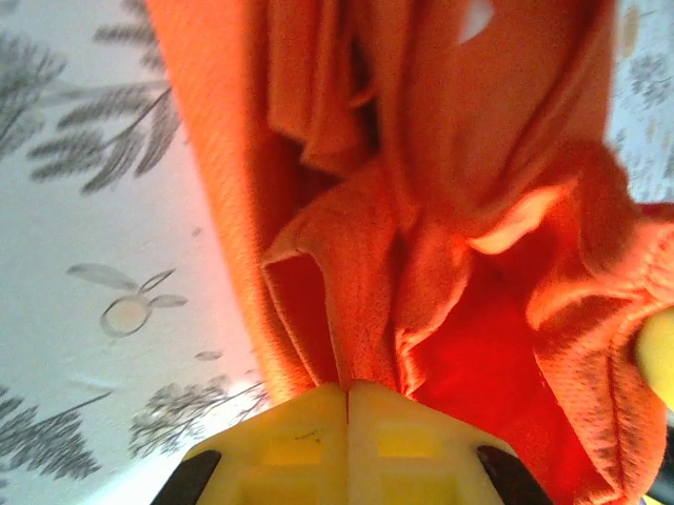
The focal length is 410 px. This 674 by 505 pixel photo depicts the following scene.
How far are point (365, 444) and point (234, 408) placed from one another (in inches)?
1.94

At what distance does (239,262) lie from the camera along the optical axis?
9.3 centimetres

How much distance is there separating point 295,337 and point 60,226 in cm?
5.1

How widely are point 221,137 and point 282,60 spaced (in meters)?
0.020

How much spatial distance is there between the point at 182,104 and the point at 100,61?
15 mm

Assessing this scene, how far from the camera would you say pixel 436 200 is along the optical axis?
105 millimetres

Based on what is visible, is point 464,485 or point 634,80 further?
point 634,80

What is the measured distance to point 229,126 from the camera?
3.28 inches

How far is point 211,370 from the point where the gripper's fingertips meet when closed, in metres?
0.033

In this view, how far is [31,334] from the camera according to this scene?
7.0 cm

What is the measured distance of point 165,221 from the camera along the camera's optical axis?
0.269ft

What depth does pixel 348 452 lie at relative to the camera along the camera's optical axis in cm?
6.2

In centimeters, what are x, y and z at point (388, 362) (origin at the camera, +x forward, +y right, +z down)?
(11.1, 1.3, 3.0)

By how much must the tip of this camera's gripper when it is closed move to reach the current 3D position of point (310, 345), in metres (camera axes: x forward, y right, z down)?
(0.002, -0.009, -0.013)

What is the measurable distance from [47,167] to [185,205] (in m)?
0.024

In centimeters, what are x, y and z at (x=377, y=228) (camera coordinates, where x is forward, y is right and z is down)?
(9.8, 0.9, -0.6)

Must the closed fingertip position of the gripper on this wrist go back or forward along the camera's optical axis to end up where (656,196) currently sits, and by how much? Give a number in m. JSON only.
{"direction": "forward", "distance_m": 0.273}

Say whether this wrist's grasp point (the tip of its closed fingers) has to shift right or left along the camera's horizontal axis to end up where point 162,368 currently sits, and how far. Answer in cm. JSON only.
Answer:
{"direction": "left", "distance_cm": 4.0}

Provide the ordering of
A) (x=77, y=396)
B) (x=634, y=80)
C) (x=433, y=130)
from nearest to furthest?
(x=77, y=396) < (x=433, y=130) < (x=634, y=80)

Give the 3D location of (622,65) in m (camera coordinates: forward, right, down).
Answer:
(0.241, 0.168, -0.112)

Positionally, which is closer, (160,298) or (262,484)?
(262,484)

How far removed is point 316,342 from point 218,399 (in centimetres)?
2.8

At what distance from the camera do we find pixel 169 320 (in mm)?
86

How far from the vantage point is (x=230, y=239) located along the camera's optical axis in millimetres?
91

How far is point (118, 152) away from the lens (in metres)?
0.074

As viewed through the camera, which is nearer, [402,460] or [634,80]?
[402,460]

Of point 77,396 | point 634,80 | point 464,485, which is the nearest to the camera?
point 464,485
